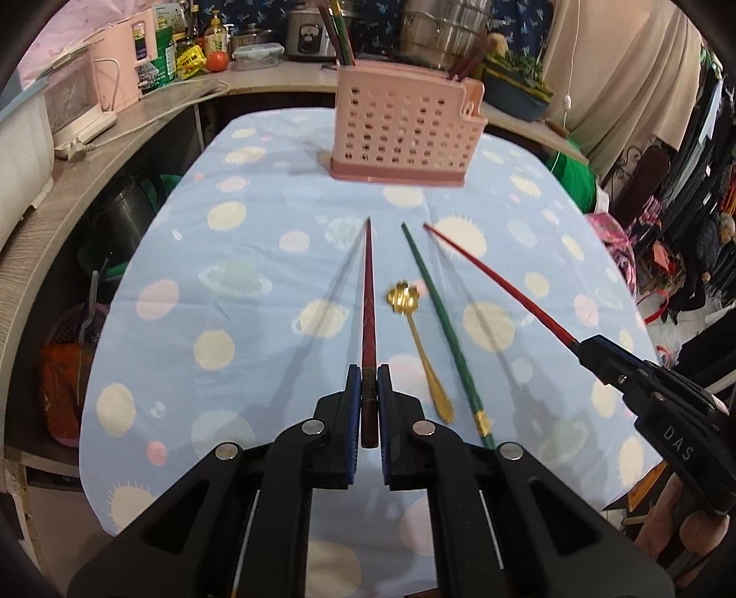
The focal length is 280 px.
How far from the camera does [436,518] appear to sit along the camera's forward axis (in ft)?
0.16

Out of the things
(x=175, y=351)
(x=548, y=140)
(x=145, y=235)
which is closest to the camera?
(x=175, y=351)

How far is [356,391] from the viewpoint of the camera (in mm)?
102

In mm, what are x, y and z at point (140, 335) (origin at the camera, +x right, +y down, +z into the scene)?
(-198, 32, 184)

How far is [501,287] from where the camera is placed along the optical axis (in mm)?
267

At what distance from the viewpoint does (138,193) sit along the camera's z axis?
16.53 inches

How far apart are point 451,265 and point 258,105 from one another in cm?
62.4

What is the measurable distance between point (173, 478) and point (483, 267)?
12.83 inches

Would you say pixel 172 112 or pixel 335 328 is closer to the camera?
pixel 335 328

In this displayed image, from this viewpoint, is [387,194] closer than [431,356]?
No

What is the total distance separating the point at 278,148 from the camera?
367 millimetres

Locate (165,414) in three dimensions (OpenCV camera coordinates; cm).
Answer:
(-15.1, 8.6, 15.7)

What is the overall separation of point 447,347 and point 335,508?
151 millimetres

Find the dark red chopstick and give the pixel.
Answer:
(368, 299)

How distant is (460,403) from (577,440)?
13.2cm

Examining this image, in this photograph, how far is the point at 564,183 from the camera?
77.8 cm

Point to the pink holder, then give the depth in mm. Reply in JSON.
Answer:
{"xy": [405, 134], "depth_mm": 286}

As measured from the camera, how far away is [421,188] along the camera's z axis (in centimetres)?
33.9

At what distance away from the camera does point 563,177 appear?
2.522ft
